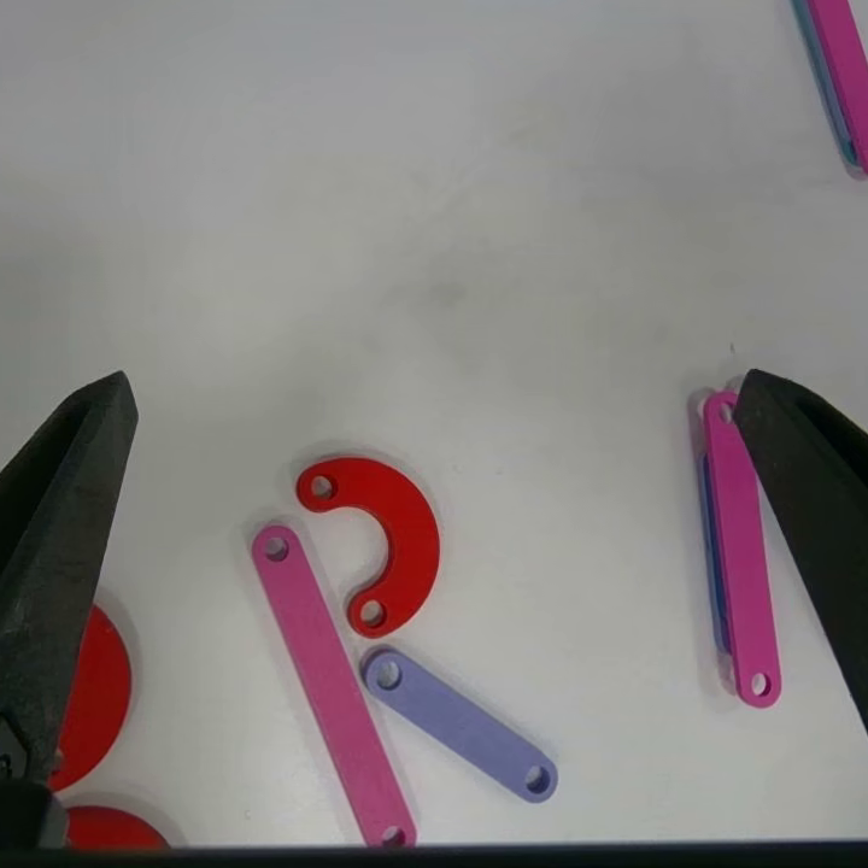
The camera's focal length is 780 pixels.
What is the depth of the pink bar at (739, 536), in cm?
32.2
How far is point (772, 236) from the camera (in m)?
0.360
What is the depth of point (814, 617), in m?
0.338
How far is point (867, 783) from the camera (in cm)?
33.2
